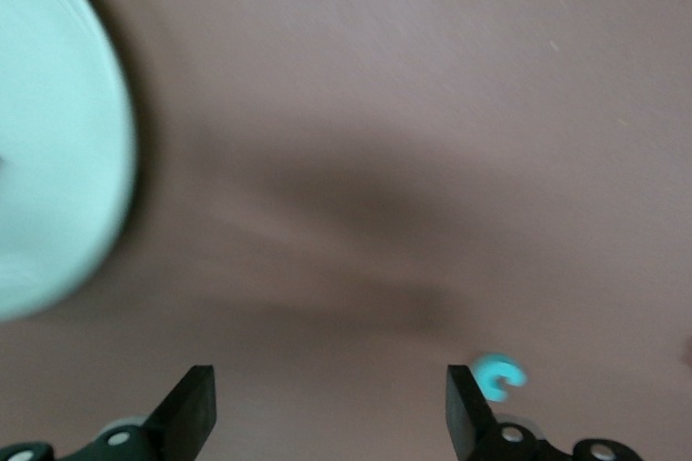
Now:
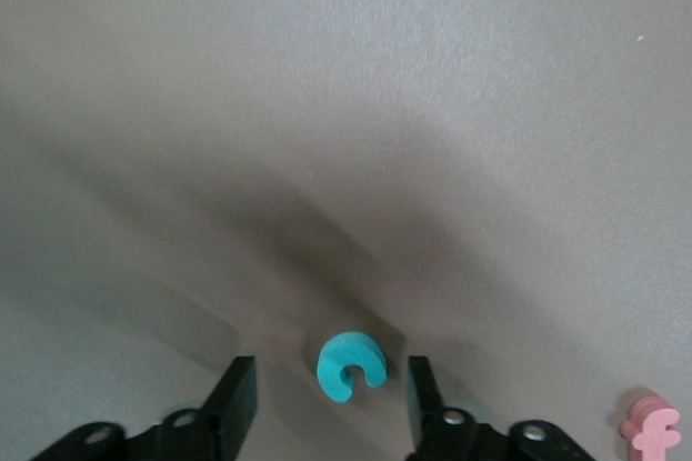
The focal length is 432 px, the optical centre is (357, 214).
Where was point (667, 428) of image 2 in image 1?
out of view
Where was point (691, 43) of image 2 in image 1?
[659, 114]
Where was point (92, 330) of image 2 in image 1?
[325, 400]
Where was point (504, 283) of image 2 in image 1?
[582, 294]
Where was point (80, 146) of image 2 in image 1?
[290, 294]
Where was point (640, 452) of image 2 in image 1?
out of view
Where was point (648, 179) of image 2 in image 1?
[658, 202]
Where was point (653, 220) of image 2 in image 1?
[671, 226]
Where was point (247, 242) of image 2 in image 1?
[408, 319]
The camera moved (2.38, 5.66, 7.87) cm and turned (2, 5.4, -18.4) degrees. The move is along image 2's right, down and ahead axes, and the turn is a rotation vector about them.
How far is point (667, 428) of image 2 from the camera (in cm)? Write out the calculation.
Match in image 1: out of view, so can't triangulate
Estimated depth ≈ 15.7 cm
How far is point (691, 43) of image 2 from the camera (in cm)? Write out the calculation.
Match in image 1: (659, 114)
Lens distortion: small
Corrected for the turn = (659, 114) rotated by (-2, -5.4, 18.4) degrees = (614, 223)
Disparity in y = 223 − 43 = 180 px
Pixels from centre = 223 − 214 = 9 px
Depth = (focal length × move down − pixels from centre × move ahead) ÷ disparity = (432 × 5.66 − 9 × 7.87) ÷ 180 = (2445.12 − 70.83) ÷ 180 = 2374.29 ÷ 180 = 13.2 cm
